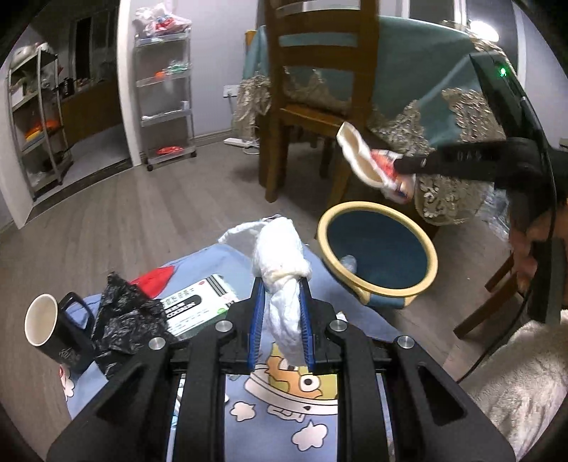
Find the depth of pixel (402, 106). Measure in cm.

Roughly 39.5 cm from the viewpoint.

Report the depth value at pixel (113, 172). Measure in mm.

About 1145 mm.

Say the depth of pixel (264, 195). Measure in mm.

Depth: 970 mm.

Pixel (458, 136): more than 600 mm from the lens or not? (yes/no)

No.

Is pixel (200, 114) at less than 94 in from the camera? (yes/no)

Yes.

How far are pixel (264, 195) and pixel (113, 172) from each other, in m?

Roughly 1.132 m.

